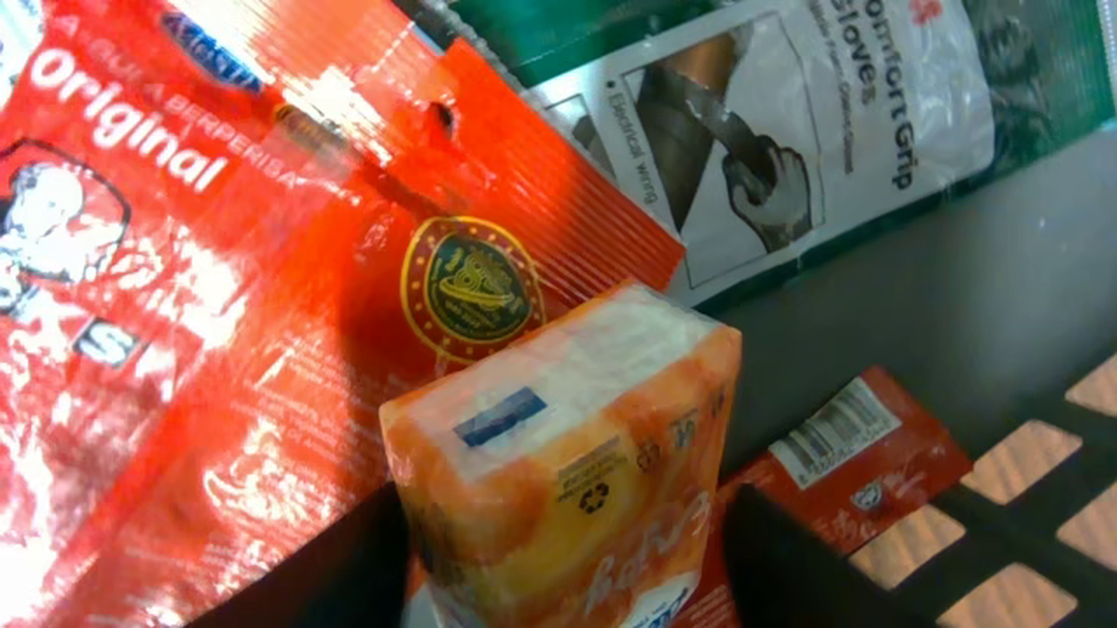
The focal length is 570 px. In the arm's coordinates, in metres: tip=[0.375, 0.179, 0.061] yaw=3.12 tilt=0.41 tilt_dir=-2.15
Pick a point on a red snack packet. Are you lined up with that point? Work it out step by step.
Red snack packet: pixel (266, 264)
Going straight down, the gripper lands at: (557, 514)
Offset right in the image ≈ -0.044 m
Offset up in the image ≈ 0.041 m
Image right, in the arm's axes = (cos(yaw), sin(yaw)) = (cos(3.12), sin(3.12)) = (-1.000, 0.022)
Image up, in the arm's axes = (-sin(yaw), cos(yaw)) = (-0.022, -1.000)
Move = offset right · image right + offset up · image up = -0.044 · (-1.000, 0.022) + 0.041 · (-0.022, -1.000) = (0.043, -0.042) m
New position = tip + move = (0.375, 0.179) + (0.043, -0.042) = (0.418, 0.137) m
Distance to move = √(0.043² + (-0.042)²) = 0.060 m
Lined up (within 0.02 m)? 0.060 ≥ 0.02, so no
